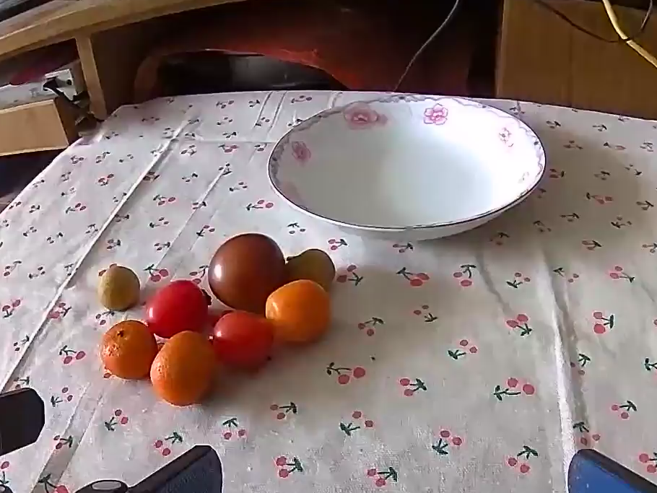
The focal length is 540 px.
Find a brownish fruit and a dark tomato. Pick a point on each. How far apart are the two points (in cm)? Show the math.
Brownish fruit: at (247, 268), depth ≈ 26.6 cm
Dark tomato: at (244, 336), depth ≈ 24.9 cm
Gap across the image ≈ 3.5 cm
Depth gap = 26.6 - 24.9 = 1.7 cm
Distance = sqrt(gap across the image^2 + depth gap^2) = sqrt(3.5^2 + 1.7^2) = 3.9 cm
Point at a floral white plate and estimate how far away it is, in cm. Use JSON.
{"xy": [404, 167], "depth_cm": 37.9}
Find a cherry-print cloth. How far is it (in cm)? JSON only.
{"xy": [396, 457], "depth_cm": 22.6}
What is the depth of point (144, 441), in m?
0.229
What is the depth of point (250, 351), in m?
0.250
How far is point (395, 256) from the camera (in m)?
0.320
